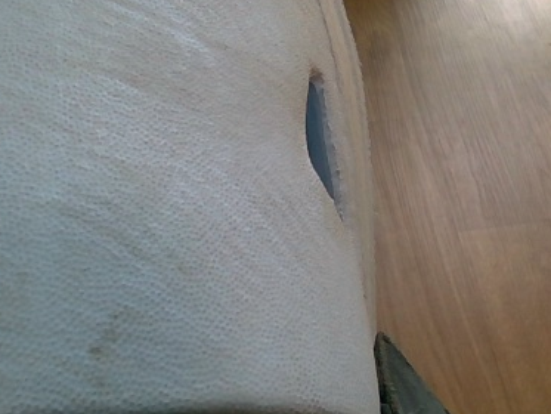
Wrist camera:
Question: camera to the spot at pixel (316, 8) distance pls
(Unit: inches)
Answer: 3.8 inches

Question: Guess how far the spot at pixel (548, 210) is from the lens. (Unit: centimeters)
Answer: 55.0 centimeters

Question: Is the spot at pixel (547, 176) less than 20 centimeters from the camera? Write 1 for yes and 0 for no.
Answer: 0

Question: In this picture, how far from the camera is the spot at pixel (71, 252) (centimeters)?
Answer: 5.9 centimeters

